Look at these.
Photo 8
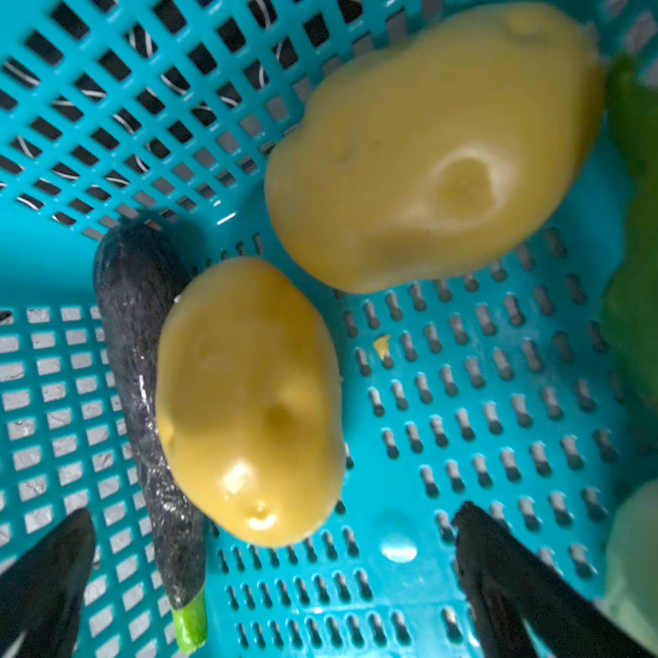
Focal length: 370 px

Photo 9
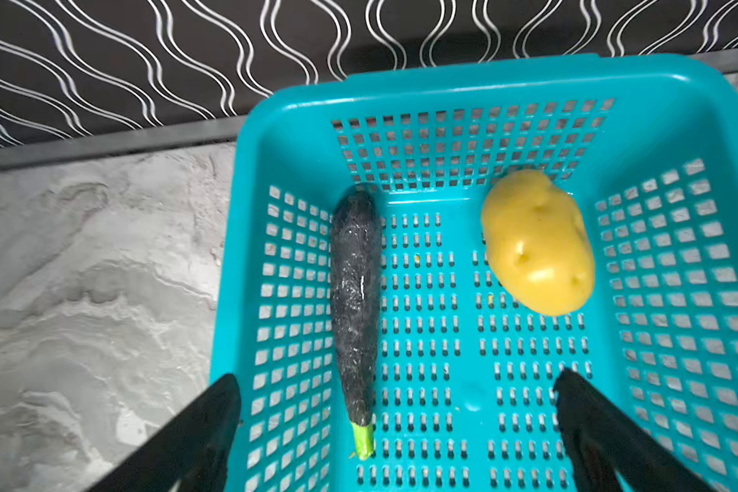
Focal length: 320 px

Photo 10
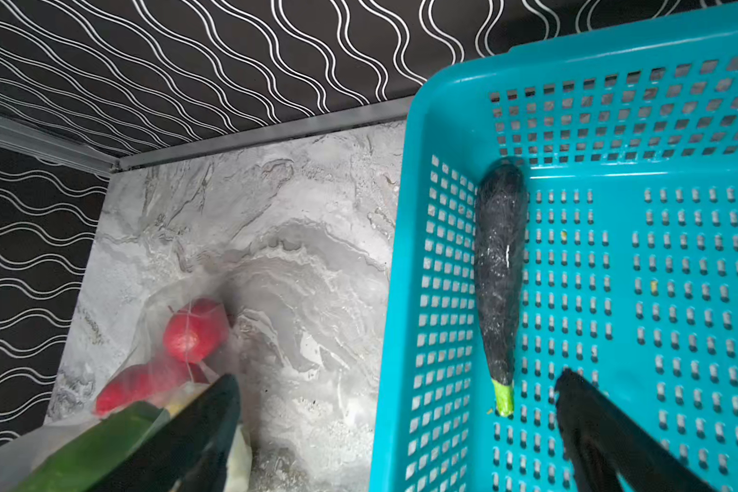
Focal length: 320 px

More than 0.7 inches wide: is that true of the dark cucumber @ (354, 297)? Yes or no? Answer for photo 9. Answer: yes
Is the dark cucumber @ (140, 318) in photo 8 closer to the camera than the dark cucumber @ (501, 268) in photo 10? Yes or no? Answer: yes
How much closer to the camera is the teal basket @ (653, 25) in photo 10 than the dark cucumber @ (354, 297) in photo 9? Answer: 2.4 inches
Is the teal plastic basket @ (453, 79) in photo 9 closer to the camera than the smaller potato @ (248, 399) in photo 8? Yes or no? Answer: no
